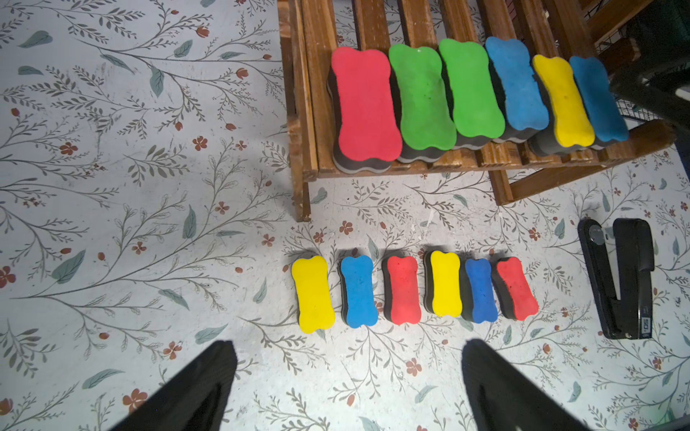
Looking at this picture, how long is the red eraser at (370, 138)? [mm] 64
